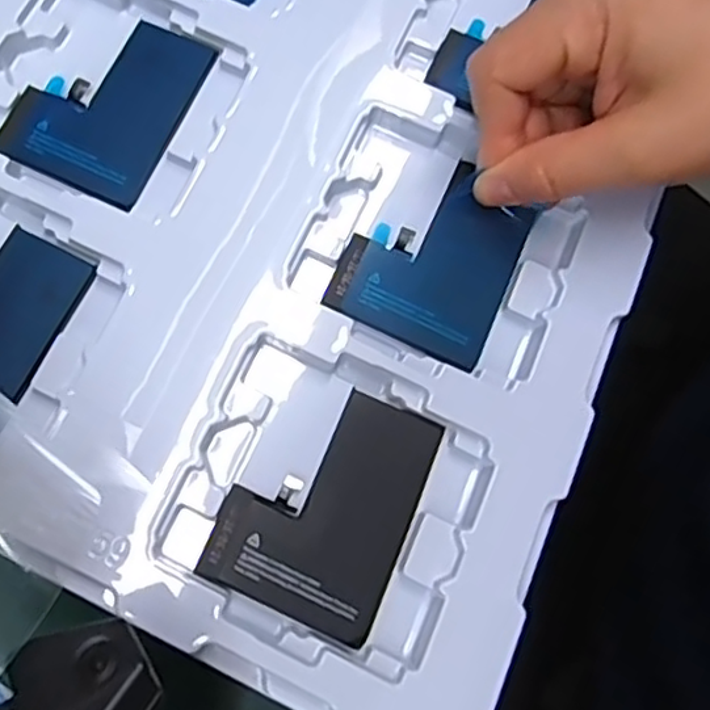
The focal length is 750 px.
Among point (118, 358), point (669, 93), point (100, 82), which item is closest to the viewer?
point (669, 93)

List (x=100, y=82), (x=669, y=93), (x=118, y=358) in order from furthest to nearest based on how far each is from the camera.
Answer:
(x=100, y=82)
(x=118, y=358)
(x=669, y=93)

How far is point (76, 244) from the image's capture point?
0.844 ft

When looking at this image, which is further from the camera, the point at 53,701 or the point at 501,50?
the point at 501,50

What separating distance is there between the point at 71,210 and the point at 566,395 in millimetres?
187

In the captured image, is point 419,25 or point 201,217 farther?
point 419,25

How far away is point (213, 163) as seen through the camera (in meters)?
0.268

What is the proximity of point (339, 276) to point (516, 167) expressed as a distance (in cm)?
7.2

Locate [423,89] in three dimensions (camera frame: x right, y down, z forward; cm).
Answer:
(2.6, -10.4, 28.8)

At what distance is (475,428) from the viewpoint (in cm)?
26.5

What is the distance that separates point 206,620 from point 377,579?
57 mm

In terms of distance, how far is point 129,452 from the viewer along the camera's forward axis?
0.249m

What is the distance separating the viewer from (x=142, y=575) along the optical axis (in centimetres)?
23.9

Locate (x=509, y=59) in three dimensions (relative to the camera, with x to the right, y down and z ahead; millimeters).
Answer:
(49, -95, 238)

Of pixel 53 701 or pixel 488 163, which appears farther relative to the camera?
pixel 488 163

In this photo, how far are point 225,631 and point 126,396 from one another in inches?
3.17

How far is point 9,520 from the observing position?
0.234 m

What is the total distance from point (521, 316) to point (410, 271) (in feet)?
0.143

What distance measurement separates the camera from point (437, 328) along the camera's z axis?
0.276 m

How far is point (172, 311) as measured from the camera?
25.8cm

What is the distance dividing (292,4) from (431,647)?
239mm

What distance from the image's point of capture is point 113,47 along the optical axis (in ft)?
0.927

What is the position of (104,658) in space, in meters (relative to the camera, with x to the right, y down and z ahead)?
(-0.059, 0.070, 0.179)
